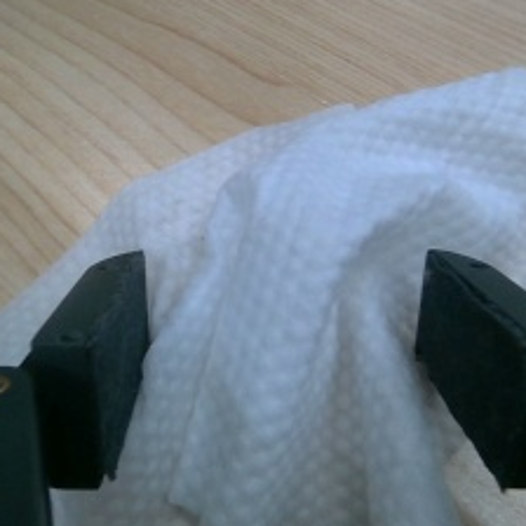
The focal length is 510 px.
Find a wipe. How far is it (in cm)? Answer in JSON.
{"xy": [282, 435], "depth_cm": 8.1}
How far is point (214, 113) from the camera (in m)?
0.14
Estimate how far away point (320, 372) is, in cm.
8.7
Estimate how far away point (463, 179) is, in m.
0.10
